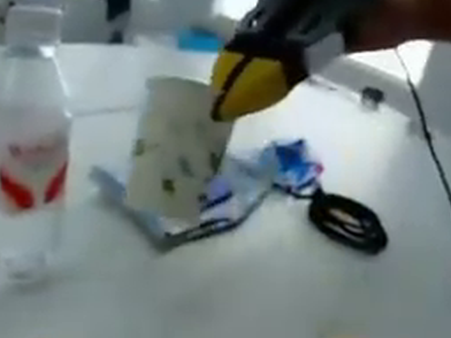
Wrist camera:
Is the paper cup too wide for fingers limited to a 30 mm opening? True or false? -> True
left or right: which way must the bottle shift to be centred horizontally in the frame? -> right
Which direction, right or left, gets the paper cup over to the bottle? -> left
